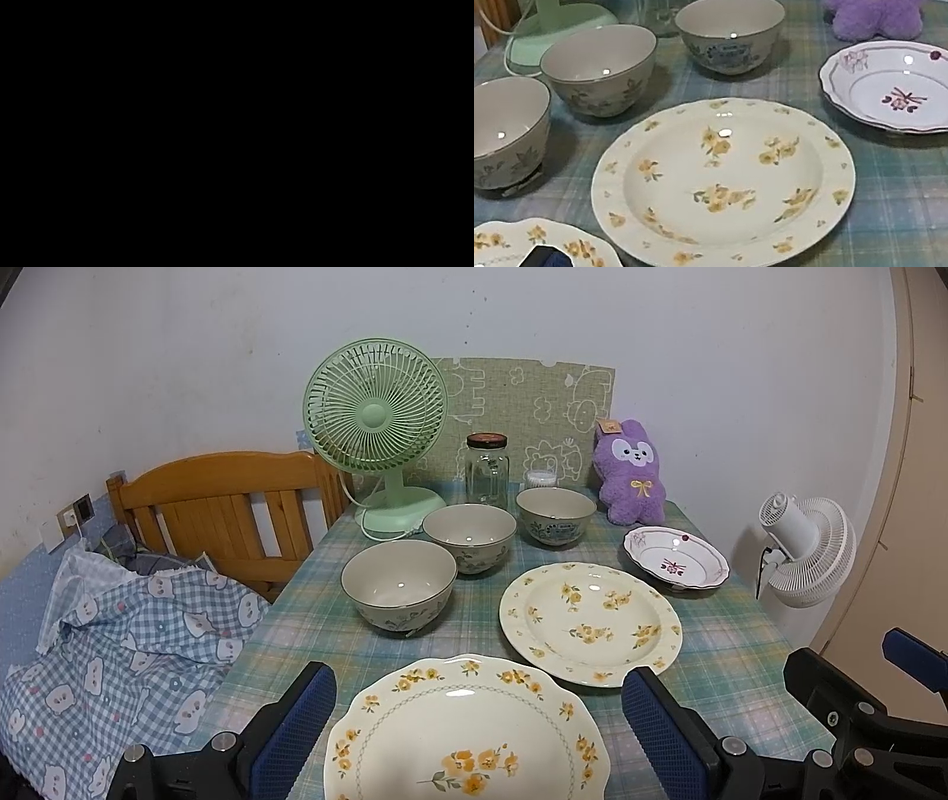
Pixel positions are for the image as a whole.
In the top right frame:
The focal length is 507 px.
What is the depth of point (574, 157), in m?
0.46
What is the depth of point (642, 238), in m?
0.33
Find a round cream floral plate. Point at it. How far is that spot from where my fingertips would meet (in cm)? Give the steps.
Where the fingertips would meet: pixel (789, 246), depth ≈ 12.9 cm
Round cream floral plate: pixel (723, 184), depth ≈ 41.8 cm
Ahead = object depth - fingertip depth = 41.8 - 12.9 = 28.9 cm
Right of the fingertips ≈ -5.3 cm
Down from the fingertips ≈ 2.9 cm
Straight-line distance = √(ahead² + right² + down²) = √(28.9² + (-5.3)² + 2.9²) = 29.5 cm
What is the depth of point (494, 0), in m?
0.74
